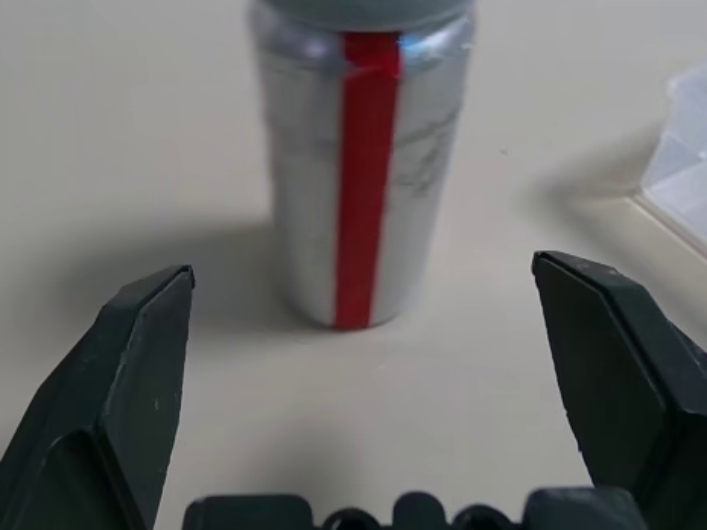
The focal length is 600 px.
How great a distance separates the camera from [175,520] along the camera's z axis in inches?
6.26

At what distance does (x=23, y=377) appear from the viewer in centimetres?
18.3

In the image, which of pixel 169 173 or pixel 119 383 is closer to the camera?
pixel 119 383

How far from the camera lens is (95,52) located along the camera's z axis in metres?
0.299

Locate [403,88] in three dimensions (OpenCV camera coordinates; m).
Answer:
(0.010, -0.034, 0.117)

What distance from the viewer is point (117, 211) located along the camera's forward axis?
229mm

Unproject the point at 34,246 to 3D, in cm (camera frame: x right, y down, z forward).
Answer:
(-11.9, -0.7, 21.5)

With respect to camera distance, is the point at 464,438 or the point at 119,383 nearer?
the point at 119,383

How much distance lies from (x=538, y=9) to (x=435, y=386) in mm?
234

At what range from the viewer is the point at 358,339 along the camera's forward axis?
0.649 ft

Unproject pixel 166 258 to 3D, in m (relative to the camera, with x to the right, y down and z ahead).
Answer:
(-0.068, -0.002, 0.215)

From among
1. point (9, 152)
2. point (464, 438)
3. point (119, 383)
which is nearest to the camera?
point (119, 383)

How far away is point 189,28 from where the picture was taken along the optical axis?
1.040 ft

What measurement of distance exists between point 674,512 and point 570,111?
21.9 centimetres

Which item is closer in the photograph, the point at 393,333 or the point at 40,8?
the point at 393,333

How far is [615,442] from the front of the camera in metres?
0.093

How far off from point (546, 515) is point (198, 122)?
0.240 metres

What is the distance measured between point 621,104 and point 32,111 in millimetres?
267

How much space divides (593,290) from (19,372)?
0.558ft

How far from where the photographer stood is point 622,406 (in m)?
0.091

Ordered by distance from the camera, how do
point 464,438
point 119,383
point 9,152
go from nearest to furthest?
point 119,383
point 464,438
point 9,152

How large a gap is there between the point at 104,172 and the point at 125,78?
68 mm

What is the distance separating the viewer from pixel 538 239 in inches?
8.81
